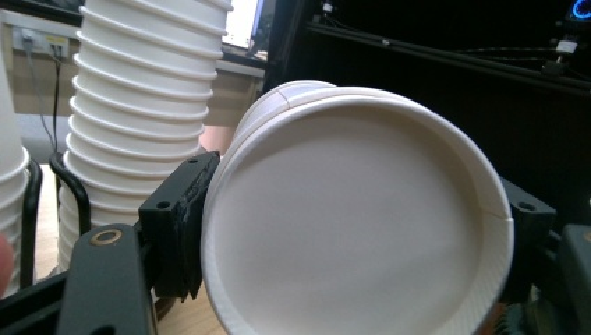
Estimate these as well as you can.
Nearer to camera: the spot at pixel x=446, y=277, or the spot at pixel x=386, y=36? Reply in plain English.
The closer one is the spot at pixel x=446, y=277.
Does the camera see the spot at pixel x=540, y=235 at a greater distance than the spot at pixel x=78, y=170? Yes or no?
No.
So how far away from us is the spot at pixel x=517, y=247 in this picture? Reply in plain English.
Approximately 7.4 cm.
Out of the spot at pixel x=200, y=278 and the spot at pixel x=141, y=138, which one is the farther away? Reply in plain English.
Farther: the spot at pixel x=141, y=138
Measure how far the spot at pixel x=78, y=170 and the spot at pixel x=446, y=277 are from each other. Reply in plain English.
I get 21.5 cm.
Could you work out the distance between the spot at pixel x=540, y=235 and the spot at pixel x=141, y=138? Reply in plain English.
The distance is about 19.7 cm.
